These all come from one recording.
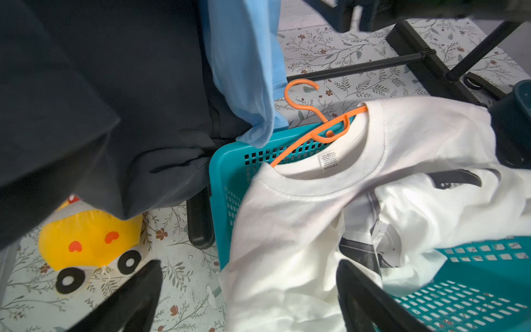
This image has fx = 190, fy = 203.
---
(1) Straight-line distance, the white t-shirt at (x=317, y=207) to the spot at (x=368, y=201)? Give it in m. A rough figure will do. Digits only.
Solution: 0.05
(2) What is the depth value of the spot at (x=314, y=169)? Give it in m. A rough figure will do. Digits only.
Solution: 0.26
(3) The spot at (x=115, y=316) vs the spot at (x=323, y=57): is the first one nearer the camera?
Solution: yes
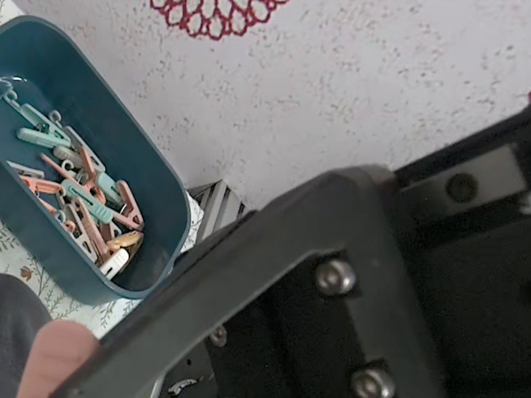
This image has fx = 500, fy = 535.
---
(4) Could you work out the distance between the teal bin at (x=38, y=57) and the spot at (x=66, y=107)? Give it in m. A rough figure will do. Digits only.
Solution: 0.05
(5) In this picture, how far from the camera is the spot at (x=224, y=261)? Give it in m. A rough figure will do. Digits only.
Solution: 0.09
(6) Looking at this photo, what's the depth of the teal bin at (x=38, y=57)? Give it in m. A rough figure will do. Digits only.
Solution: 0.46
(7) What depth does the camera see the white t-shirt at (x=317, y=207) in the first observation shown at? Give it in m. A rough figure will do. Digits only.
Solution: 0.21
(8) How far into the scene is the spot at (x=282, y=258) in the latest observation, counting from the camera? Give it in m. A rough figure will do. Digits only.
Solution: 0.10
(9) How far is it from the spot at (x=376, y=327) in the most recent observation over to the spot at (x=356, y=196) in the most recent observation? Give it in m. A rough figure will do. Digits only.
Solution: 0.02
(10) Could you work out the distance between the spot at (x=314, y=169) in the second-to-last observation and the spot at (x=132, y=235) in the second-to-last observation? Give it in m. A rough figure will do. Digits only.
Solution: 0.27
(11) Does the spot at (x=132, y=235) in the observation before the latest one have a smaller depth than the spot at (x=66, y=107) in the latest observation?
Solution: yes
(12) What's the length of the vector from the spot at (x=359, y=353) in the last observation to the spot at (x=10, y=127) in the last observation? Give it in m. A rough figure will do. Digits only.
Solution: 0.42
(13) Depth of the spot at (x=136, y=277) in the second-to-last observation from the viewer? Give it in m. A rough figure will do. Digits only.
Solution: 0.08
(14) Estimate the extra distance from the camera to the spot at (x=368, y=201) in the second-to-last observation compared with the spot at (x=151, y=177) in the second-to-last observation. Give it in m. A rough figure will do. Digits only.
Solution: 0.03
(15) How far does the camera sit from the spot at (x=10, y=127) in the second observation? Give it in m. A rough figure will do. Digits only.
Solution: 0.43
